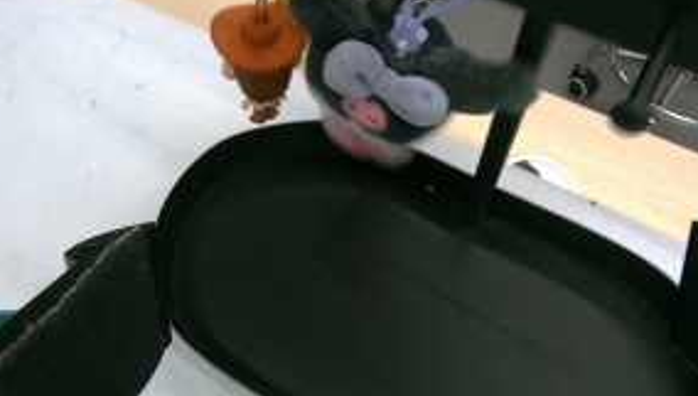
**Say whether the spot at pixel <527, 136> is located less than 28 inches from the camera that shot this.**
yes

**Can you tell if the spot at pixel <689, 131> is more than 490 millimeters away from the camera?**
yes

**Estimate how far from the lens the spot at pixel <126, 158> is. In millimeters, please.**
344 millimeters

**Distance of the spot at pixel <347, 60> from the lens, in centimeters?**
18.5 centimeters

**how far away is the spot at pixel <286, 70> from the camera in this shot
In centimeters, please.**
22.5 centimeters

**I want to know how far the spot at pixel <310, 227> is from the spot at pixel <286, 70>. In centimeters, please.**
11.3 centimeters

